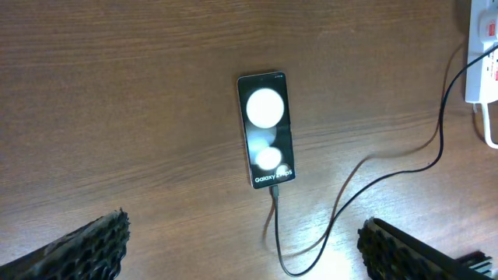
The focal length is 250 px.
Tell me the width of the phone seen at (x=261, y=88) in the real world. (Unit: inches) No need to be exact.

3in

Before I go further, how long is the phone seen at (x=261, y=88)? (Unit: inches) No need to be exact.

6in

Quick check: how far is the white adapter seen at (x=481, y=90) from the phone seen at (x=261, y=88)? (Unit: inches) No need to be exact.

16in

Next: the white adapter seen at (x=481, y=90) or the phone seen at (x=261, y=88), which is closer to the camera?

the phone

